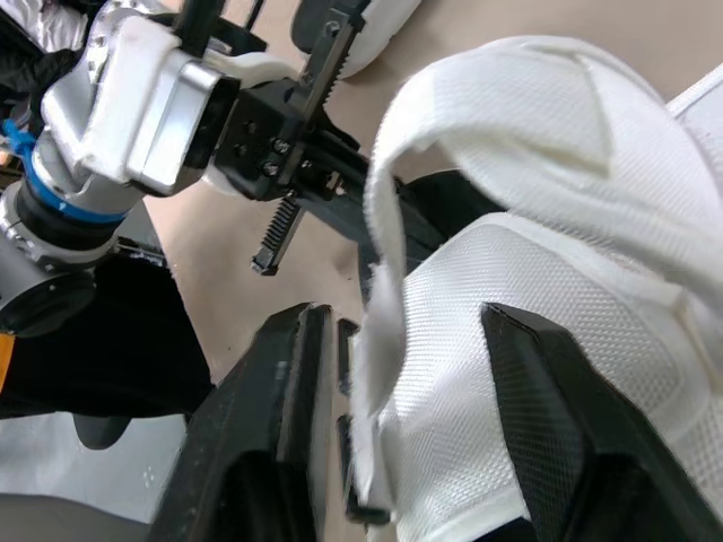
**closer one? the spot at <292, 375> / the spot at <181, 81>**
The spot at <292, 375>

**Camera-wise, the spot at <512, 333> or the spot at <450, 40>, which is closer?**
The spot at <512, 333>

**checking depth order, the spot at <644, 328> or the spot at <232, 156> nearer the camera?**
The spot at <644, 328>

**Guess how far the spot at <644, 427> is from the lens. Round it.**
6 cm

**Please compute the straight-line distance between the spot at <292, 375> and the spot at <181, 81>. Round it.**
10 cm

